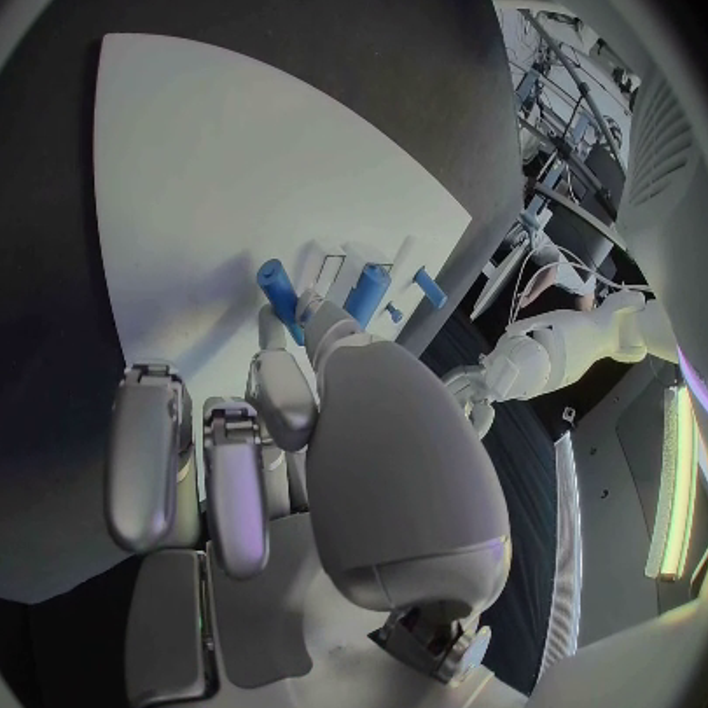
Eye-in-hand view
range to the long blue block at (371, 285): 16.6 cm
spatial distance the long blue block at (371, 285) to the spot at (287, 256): 6.2 cm
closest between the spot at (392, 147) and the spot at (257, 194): the spot at (257, 194)
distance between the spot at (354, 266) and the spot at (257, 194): 7.8 cm
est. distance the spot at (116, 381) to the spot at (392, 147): 20.0 cm
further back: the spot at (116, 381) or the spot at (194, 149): the spot at (116, 381)
